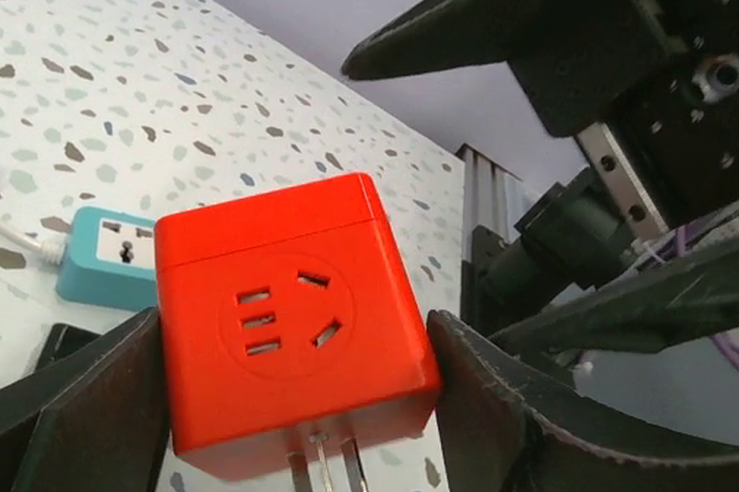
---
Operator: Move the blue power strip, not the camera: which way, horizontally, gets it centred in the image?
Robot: right
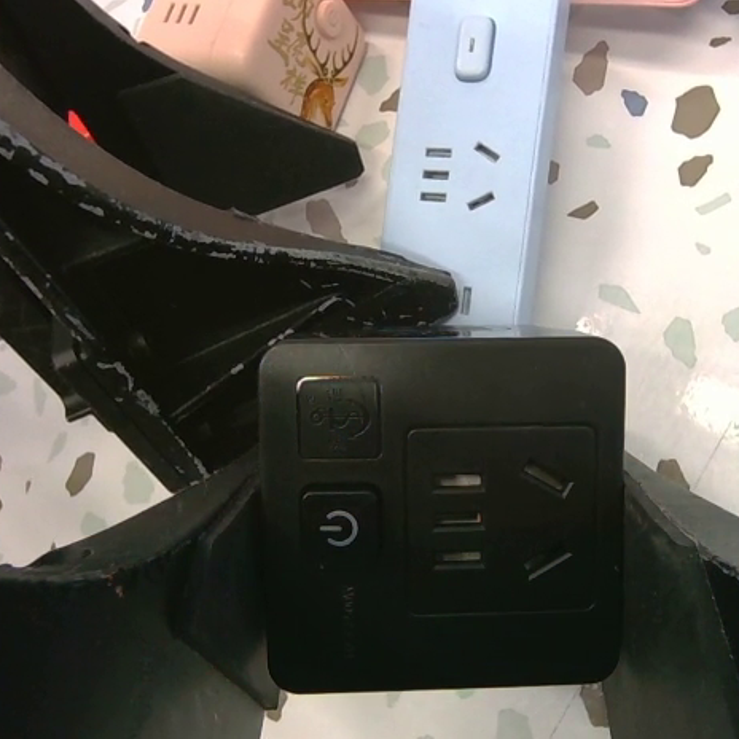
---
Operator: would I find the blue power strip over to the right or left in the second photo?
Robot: right
